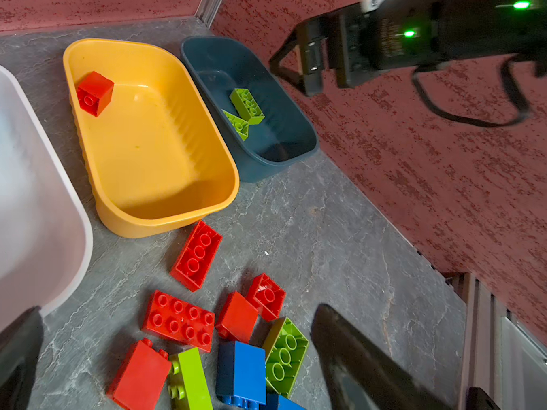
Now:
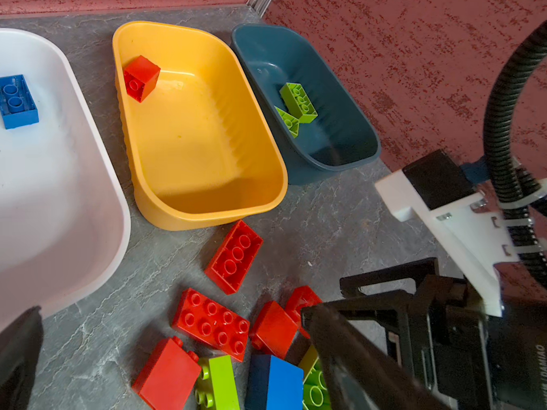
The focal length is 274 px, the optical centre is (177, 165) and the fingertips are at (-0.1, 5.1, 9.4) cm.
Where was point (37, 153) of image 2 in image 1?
out of view
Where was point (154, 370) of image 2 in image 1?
[126, 373]
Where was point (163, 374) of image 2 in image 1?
[135, 376]
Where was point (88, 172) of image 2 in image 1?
[47, 190]
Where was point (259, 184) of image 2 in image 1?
[215, 185]
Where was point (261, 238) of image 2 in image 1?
[220, 235]
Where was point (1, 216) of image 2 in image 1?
out of view
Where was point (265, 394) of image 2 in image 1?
[232, 377]
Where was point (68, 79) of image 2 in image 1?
[20, 100]
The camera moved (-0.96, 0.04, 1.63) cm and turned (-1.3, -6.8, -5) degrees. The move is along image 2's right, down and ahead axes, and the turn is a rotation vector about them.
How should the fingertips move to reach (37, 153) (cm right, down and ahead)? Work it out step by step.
Match in image 1: out of view, so can't triangulate
Depth by eye ≈ 27.7 cm
Right of the camera = (x - centre x) × depth / focal length = (37 - 177) × 27.7 / 274 = -14.2 cm
Down from the camera = (y - centre y) × depth / focal length = (153 - 165) × 27.7 / 274 = -1.2 cm
From the fingertips = (right, down, depth) - fingertips = (-14.2, -1.2, 27.7) - (-0.1, 5.1, 9.4) = (-14.1, -6.3, 18.3) cm
Between the fingers? no
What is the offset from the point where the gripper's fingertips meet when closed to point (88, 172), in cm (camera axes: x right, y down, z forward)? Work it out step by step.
Match in image 1: (47, 190)
Lens distortion: small
With the camera's turn undone = (47, 190) rotated by (1.3, 6.8, 5) degrees = (84, 173)
Shift in x = 84 - 88 = -4 px, too small to triangulate
Depth by eye ≈ 26.4 cm
Right of the camera = (x - centre x) × depth / focal length = (88 - 177) × 26.4 / 274 = -8.6 cm
Down from the camera = (y - centre y) × depth / focal length = (172 - 165) × 26.4 / 274 = 0.7 cm
From the fingertips = (right, down, depth) - fingertips = (-8.6, 0.7, 26.4) - (-0.1, 5.1, 9.4) = (-8.5, -4.4, 17.0) cm
Between the fingers? no
